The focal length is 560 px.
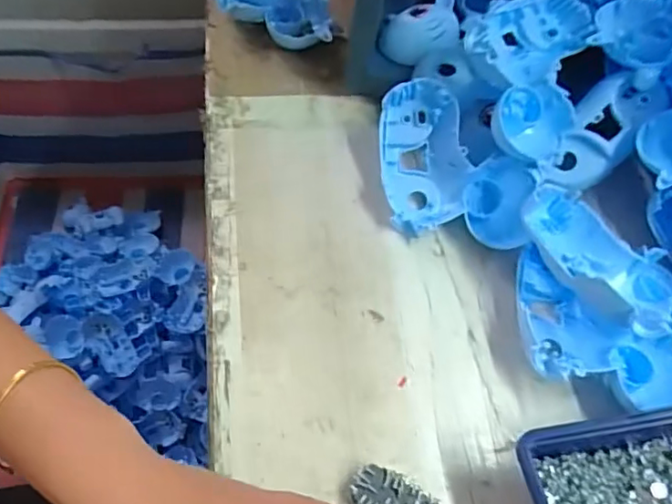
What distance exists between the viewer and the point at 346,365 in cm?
39.9

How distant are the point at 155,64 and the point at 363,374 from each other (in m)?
0.88

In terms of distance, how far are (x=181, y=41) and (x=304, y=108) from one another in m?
0.62

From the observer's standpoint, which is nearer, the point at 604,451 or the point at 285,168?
the point at 604,451

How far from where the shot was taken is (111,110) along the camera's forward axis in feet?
3.69

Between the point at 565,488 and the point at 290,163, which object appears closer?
the point at 565,488

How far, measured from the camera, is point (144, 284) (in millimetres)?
995

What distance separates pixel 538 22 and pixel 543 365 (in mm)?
290

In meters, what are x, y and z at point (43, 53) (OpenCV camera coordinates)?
(-0.558, -0.376, 1.033)

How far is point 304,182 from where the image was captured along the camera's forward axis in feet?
1.62

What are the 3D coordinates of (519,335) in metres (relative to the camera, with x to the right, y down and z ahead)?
(0.132, 0.063, 0.431)

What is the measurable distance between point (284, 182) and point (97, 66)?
76.1 cm

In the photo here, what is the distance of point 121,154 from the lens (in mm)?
1241

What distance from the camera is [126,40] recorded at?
103.1 cm

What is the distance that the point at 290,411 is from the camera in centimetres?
37.2

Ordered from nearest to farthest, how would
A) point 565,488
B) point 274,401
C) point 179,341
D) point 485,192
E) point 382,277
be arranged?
1. point 565,488
2. point 274,401
3. point 382,277
4. point 485,192
5. point 179,341

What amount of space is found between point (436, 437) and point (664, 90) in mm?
322

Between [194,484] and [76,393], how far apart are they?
8.0 cm

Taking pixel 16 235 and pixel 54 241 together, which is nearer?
pixel 54 241

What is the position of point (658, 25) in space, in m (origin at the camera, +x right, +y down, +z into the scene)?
(0.256, -0.180, 0.504)

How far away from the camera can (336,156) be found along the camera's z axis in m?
0.51

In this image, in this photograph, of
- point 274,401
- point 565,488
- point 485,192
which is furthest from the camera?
point 485,192

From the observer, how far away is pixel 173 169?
1.32 meters
